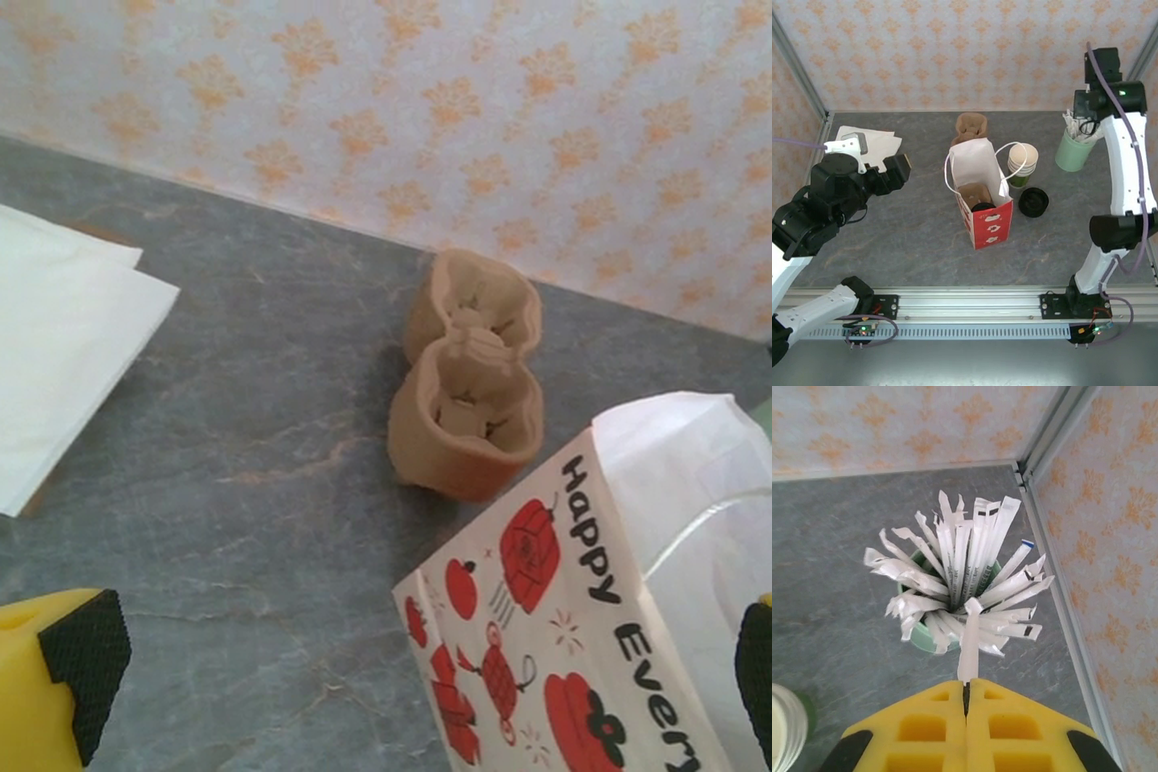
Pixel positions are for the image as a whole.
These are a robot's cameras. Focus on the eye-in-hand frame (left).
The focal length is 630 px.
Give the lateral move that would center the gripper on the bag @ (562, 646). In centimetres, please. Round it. My estimate is 6 cm right.
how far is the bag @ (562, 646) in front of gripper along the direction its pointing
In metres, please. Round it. Approx. 0.14 m.
